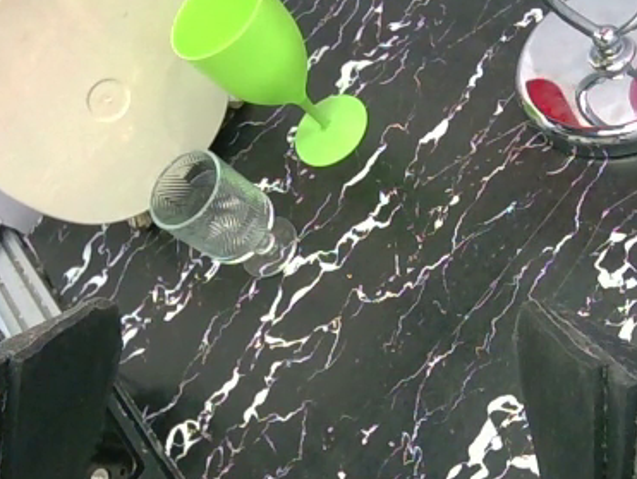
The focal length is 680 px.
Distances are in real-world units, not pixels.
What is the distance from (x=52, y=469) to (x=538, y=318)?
9.2 centimetres

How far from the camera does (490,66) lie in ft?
1.803

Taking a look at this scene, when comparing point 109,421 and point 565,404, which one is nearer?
point 565,404

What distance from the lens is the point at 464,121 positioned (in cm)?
54.1

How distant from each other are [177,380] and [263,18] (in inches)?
12.18

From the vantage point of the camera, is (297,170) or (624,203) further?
(297,170)

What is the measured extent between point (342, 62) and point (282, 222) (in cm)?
17.4

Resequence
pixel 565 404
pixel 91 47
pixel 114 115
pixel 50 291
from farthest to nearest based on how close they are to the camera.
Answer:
pixel 50 291 → pixel 114 115 → pixel 91 47 → pixel 565 404

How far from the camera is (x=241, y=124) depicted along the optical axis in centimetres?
68.4

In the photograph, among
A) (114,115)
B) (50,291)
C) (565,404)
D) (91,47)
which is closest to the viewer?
(565,404)

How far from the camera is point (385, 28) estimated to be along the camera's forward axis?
0.632 m

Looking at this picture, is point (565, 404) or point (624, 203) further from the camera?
point (624, 203)

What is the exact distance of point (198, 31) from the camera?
51.5 centimetres

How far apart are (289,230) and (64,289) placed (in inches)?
11.33

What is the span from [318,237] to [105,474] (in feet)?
0.870

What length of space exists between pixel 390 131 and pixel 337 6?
0.604 feet

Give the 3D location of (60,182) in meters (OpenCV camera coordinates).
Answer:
(-0.218, -0.048, 0.583)

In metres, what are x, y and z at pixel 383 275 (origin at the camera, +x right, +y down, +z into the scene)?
(0.050, 0.028, 0.519)

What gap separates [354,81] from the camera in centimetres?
62.4

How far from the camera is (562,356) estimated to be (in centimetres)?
11.7

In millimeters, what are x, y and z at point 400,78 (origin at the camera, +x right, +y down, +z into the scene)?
(73, -143, 596)

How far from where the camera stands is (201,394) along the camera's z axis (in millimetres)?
566

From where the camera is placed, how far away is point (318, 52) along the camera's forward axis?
26.29 inches
